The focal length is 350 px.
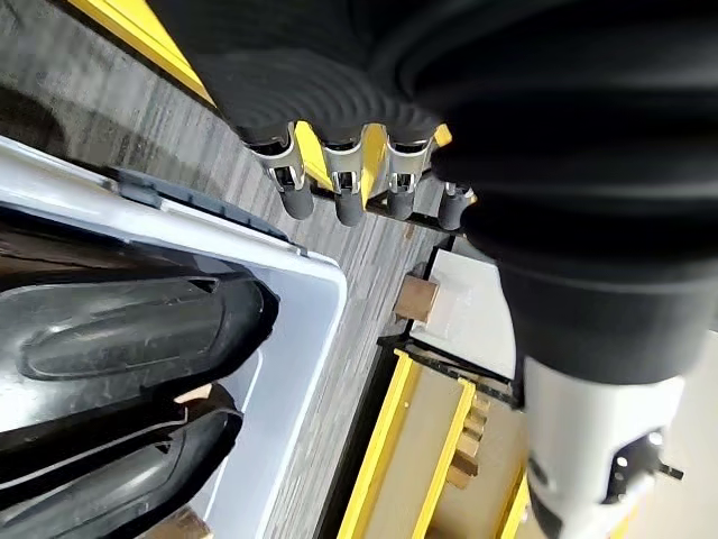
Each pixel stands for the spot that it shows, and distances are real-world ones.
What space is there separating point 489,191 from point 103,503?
1.356 ft

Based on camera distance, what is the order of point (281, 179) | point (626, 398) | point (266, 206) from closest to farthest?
point (626, 398) → point (281, 179) → point (266, 206)

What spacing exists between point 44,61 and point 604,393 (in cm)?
61.7

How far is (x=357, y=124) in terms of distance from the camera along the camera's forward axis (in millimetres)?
92

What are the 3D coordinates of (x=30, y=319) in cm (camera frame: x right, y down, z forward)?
(-20.7, 1.8, 21.6)

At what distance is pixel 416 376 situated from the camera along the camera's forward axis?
5.008 feet

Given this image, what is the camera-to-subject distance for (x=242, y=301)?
14.11 inches

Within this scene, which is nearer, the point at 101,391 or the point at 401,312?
the point at 101,391

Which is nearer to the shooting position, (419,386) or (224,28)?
(224,28)

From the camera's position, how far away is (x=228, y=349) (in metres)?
0.370

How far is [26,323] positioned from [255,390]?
10.17 inches

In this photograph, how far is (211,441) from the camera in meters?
0.397

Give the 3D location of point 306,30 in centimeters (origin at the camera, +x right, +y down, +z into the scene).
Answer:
(-1.0, -4.4, 6.0)

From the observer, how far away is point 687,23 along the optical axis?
3.5 centimetres

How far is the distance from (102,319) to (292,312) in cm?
18.6

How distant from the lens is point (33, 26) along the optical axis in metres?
0.387

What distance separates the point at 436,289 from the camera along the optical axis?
1540mm

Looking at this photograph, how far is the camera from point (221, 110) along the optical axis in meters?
0.093

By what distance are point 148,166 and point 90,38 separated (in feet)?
0.545

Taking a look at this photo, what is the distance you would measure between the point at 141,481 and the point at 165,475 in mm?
26

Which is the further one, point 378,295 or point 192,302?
point 378,295

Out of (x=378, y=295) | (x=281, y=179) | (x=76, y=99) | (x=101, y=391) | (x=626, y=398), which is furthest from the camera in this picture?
(x=378, y=295)

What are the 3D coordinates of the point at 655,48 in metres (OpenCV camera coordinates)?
(0.031, -0.026, 0.037)
